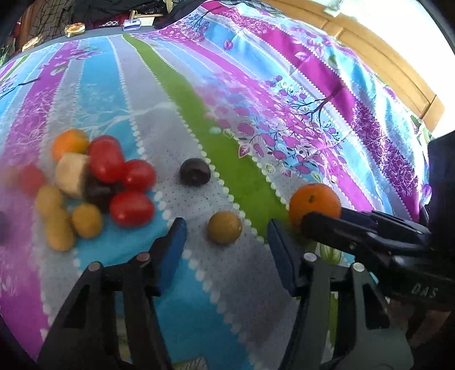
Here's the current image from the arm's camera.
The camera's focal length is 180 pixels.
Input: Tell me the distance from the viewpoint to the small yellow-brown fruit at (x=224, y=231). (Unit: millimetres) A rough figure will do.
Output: around 109 mm
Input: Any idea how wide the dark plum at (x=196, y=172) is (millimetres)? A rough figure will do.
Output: around 26 mm
